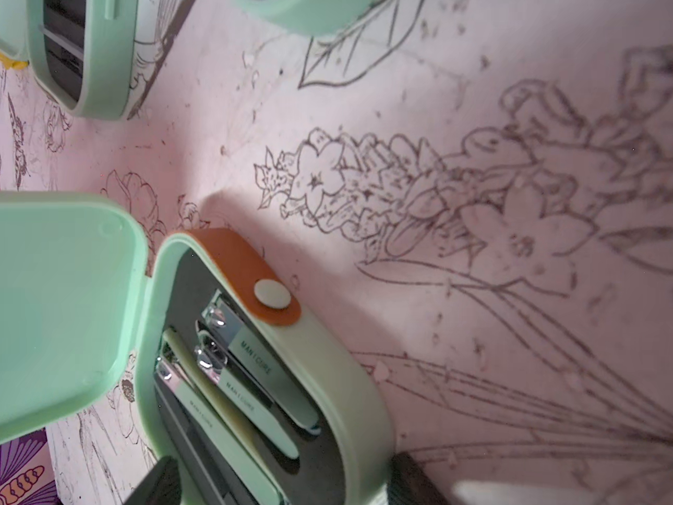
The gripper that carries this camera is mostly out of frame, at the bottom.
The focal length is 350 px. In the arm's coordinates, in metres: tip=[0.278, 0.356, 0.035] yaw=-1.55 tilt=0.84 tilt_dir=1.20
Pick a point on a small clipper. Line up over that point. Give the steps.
Small clipper: pixel (248, 351)
Spot straight below the gripper: (309, 460)
Offset right in the picture ≈ -0.023 m
Offset up in the picture ≈ 0.025 m
Picture right, in the arm's axes = (cos(yaw), sin(yaw)) = (cos(-1.55), sin(-1.55)) = (0.021, -1.000)
Picture up, in the arm's axes = (-sin(yaw), cos(yaw)) = (1.000, 0.021)
Move = offset right × picture right + offset up × picture up = -0.023 × (0.021, -1.000) + 0.025 × (1.000, 0.021) = (0.025, 0.024) m
New position = tip + move = (0.278, 0.356) + (0.025, 0.024) = (0.303, 0.380) m
Distance to move = √(0.025² + 0.024²) = 0.035 m
Already lined up (within 0.02 m)? 0.035 ≥ 0.02, so no
